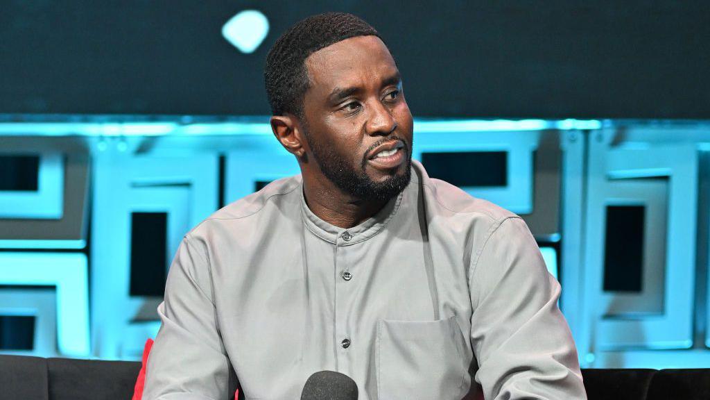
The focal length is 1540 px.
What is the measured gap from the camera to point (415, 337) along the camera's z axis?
3.49m

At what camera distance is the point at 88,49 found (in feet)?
19.5

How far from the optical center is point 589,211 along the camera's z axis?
19.7ft

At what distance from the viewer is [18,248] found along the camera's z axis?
243 inches

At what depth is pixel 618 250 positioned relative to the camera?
6.10 meters

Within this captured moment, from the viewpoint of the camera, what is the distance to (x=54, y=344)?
249 inches

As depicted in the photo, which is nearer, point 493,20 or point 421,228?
point 421,228

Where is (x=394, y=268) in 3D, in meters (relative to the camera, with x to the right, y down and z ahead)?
(0.09, 0.16, 3.64)

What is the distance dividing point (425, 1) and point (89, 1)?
1294mm

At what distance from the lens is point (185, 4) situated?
5.93 m

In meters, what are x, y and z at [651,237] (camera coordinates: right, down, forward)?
(1.17, 0.15, 6.07)

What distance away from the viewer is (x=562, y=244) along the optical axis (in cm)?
603

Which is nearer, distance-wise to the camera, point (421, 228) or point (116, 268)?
point (421, 228)

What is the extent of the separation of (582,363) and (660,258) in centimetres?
52

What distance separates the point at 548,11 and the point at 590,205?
785 millimetres

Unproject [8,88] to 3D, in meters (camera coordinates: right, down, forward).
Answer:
(-1.34, -0.43, 5.95)

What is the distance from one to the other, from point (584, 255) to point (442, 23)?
3.52ft

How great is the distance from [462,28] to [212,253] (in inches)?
92.7

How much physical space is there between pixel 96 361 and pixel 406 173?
197 cm

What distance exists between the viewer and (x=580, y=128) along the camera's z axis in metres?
5.96
